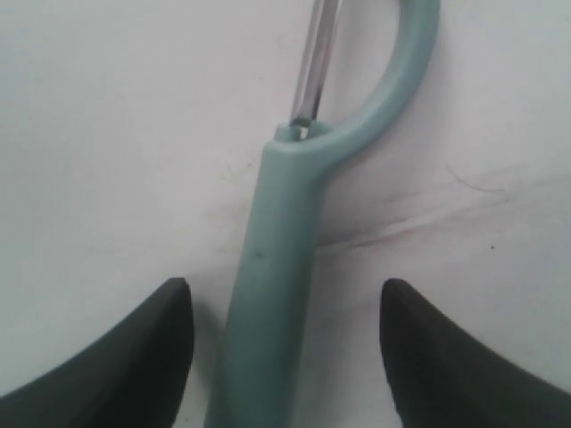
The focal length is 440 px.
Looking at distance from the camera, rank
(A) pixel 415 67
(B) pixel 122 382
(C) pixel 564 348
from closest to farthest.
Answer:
(B) pixel 122 382
(A) pixel 415 67
(C) pixel 564 348

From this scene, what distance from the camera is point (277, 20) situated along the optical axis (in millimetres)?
110

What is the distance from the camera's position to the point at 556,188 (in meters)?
0.122

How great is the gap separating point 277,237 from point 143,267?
0.043m

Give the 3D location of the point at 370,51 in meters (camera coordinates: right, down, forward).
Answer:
(0.022, -0.037, 0.113)

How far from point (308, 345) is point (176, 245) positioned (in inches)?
1.94

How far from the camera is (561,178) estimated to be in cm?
12.2

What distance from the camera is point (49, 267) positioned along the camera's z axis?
124 millimetres

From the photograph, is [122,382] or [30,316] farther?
[30,316]

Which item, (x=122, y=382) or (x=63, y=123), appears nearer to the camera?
(x=122, y=382)

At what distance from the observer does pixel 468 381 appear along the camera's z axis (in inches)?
2.83

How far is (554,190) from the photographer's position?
0.122m

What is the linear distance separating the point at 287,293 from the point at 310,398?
4.7cm

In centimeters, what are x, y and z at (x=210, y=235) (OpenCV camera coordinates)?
(-2.1, 1.1, 12.3)

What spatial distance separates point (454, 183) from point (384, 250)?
1.04 inches

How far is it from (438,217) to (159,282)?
0.081 metres

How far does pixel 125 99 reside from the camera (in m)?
0.114

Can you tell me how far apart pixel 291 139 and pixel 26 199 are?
2.88 inches

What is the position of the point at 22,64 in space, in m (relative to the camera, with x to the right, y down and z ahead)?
(-0.066, -0.033, 0.111)

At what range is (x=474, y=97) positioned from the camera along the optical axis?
116 mm

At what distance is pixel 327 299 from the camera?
0.421 feet

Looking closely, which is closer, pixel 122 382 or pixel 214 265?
pixel 122 382

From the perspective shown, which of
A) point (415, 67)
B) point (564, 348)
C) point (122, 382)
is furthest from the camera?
point (564, 348)
